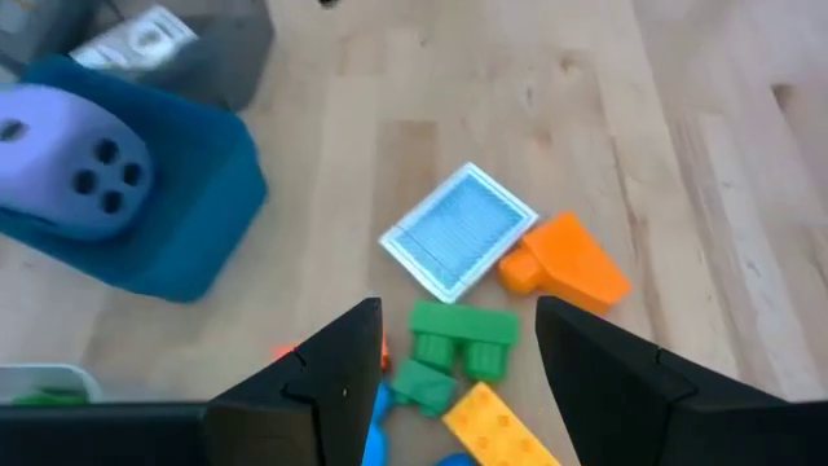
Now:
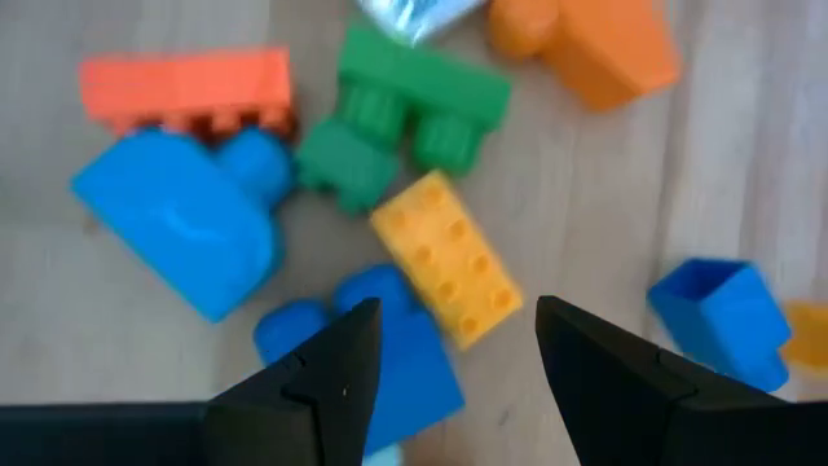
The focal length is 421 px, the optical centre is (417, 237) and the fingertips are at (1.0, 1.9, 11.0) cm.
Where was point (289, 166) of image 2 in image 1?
[387, 391]
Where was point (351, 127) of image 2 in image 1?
[422, 362]
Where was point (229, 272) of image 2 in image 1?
out of view
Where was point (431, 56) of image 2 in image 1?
[464, 310]
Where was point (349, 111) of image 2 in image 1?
[420, 352]
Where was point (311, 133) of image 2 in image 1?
[398, 369]
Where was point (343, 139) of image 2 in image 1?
[418, 369]
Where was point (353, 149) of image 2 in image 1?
[426, 375]
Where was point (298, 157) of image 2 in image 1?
[392, 385]
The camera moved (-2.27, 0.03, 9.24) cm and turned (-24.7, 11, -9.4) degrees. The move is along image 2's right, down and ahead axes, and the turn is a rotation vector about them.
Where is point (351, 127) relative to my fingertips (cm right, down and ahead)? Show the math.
Match in image 1: (422, 362)
Lens distortion: small
With the camera's turn undone = (422, 362) rotated by (24.7, -11, 9.4) degrees = (335, 170)
Shift in y = 170 - 127 = 43 px
Pixels from centre = 170 - 237 = -67 px
Depth = (focal length * move down - pixels from centre * move ahead) / shift = (421 * 0.03 - (-67) * 9.24) / 43 = (12.63 - (-619.08)) / 43 = 631.71 / 43 = 14.7 cm
Right of the camera = (x - centre x) * depth / focal length = (351 - 417) * 14.7 / 421 = -2.3 cm
Down from the camera = (y - centre y) * depth / focal length = (127 - 237) * 14.7 / 421 = -3.8 cm
Offset = (right, down, depth) - fingertips = (-2.3, -3.8, 14.7) - (1.0, 1.9, 11.0) = (-3.3, -5.7, 3.7) cm
Between the fingers? no
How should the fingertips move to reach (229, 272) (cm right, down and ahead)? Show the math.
Match in image 1: out of view, so can't triangulate
Depth by eye ~ 13.3 cm
Right of the camera = (x - centre x) * depth / focal length = (229 - 417) * 13.3 / 421 = -5.9 cm
Down from the camera = (y - centre y) * depth / focal length = (272 - 237) * 13.3 / 421 = 1.1 cm
Offset = (right, down, depth) - fingertips = (-5.9, 1.1, 13.3) - (1.0, 1.9, 11.0) = (-6.9, -0.8, 2.3) cm
Between the fingers? no
